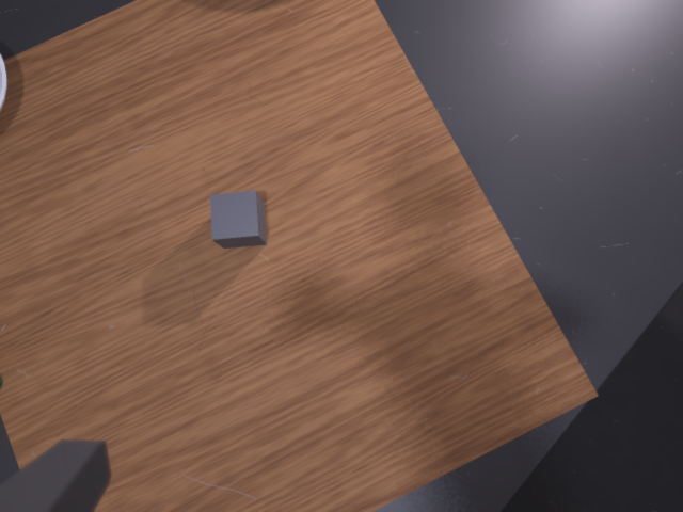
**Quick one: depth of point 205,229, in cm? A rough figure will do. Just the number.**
39

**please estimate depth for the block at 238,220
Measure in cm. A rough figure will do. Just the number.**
35

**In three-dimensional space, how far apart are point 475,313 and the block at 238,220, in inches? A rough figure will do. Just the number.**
7

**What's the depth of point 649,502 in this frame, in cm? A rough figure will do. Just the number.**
92

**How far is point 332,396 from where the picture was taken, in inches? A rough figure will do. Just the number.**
14

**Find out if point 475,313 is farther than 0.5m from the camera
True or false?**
False.

